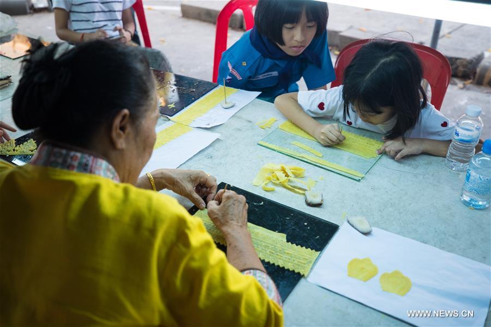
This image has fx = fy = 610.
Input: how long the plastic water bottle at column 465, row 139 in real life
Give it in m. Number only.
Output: 0.19
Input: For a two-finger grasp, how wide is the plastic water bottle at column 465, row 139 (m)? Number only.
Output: 0.07
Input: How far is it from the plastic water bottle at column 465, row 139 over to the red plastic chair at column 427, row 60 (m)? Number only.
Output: 0.47
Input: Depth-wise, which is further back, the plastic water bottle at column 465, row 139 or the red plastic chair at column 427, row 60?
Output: red plastic chair
